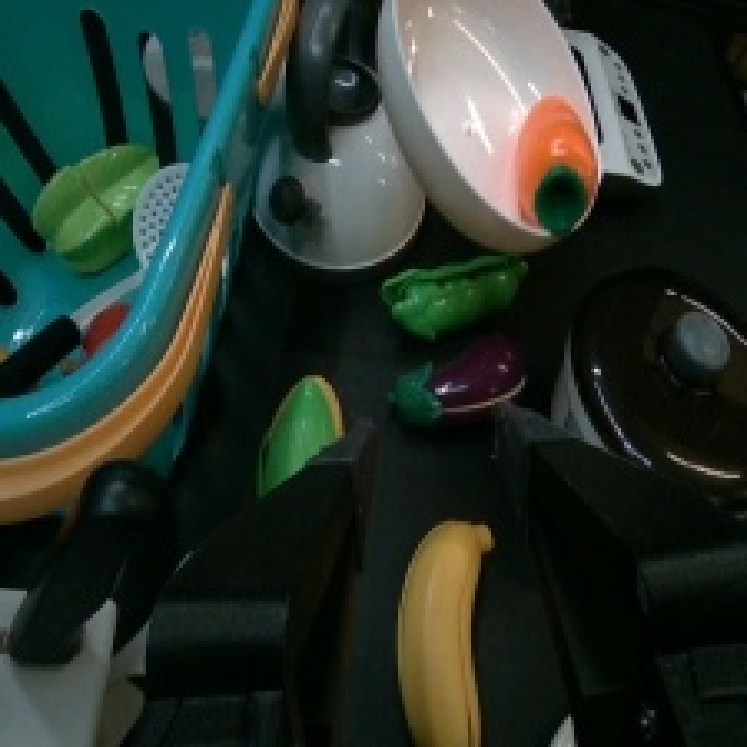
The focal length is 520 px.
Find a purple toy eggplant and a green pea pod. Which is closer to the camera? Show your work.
Purple toy eggplant: pixel (493, 370), depth ≈ 29.0 cm
Green pea pod: pixel (453, 297), depth ≈ 32.4 cm
Depths: 29.0 < 32.4
Closer to the camera: purple toy eggplant
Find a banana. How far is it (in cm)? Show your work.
Location: (436, 612)
Edge pixels: (401, 644), (470, 648)
Size in the image = √((470 - 401)² + (648 - 644)²) = 69 px
Real size ≈ 3.1 cm
Distance from the camera = focal length × real size / size in the image = 520 × 3.1 / 69 = 23.4 cm
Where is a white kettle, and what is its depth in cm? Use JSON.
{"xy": [336, 194], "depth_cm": 31.8}
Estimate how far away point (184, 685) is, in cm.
6.8
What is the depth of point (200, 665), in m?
0.068
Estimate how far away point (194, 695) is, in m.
0.069
